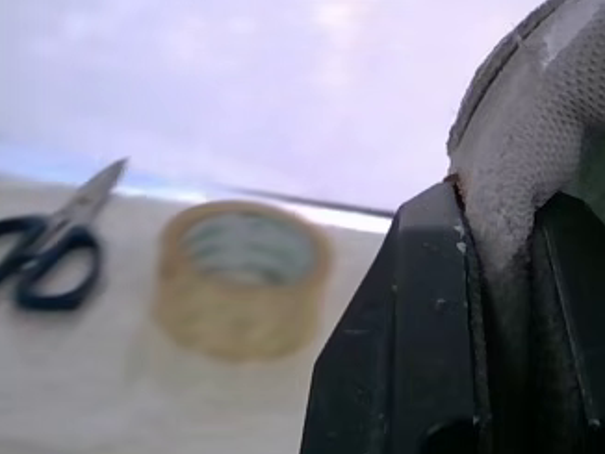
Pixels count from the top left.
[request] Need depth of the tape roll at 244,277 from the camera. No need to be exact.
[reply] 43 centimeters
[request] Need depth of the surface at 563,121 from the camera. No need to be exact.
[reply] 7 centimeters
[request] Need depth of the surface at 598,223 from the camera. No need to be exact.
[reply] 7 centimeters
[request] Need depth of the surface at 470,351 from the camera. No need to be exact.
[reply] 6 centimeters
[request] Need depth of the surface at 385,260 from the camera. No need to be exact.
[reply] 8 centimeters
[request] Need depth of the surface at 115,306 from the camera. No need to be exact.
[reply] 44 centimeters
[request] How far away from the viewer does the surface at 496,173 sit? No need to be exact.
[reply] 8 centimeters
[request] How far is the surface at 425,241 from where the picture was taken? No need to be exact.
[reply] 8 centimeters
